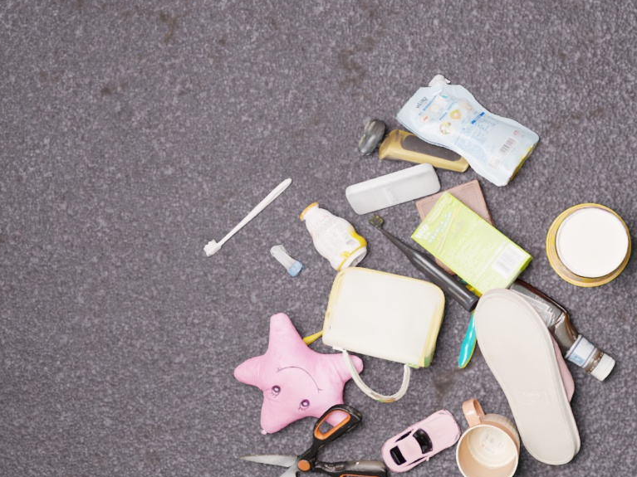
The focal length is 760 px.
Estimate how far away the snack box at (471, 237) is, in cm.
107.7
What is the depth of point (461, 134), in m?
1.085
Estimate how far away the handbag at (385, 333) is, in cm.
109.7
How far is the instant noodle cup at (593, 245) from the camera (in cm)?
104.1
